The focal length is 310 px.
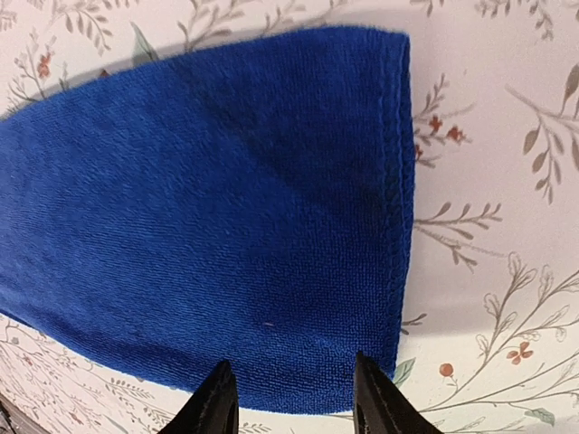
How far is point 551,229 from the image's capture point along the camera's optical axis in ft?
0.257

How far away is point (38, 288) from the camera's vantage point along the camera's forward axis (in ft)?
0.462

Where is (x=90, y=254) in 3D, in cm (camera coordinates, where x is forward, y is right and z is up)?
(11.7, -8.9, -1.8)

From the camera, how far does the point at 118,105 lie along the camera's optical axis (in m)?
0.093

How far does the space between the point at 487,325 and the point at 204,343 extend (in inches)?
4.36

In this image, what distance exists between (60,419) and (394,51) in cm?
42.4

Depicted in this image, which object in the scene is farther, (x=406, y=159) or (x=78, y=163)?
(x=78, y=163)

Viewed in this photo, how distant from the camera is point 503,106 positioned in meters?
0.073

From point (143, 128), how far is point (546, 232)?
5.59 inches

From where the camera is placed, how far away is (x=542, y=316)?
0.087 metres

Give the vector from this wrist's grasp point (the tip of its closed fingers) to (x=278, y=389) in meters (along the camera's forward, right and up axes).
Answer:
(0.018, -0.007, -0.018)

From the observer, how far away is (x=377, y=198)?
85 millimetres

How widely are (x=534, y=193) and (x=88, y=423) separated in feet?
1.170

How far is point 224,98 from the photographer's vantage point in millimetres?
85

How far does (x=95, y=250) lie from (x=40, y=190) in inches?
1.79

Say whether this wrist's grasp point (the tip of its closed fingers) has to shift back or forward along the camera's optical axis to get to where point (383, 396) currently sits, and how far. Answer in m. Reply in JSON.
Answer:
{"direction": "back", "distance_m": 0.026}

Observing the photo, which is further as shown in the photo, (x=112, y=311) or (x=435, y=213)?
(x=112, y=311)

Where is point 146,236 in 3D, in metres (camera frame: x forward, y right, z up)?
(0.106, -0.054, -0.008)

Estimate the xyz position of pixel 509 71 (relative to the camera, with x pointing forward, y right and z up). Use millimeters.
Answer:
(69, 65, 43)

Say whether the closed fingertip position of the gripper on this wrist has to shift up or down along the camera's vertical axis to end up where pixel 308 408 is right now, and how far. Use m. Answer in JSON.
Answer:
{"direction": "down", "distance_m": 0.028}

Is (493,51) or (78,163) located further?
(78,163)

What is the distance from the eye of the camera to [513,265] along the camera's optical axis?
0.085 metres

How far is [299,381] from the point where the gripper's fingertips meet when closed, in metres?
0.020

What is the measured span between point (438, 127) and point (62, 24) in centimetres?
16.0

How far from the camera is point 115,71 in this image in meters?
0.096
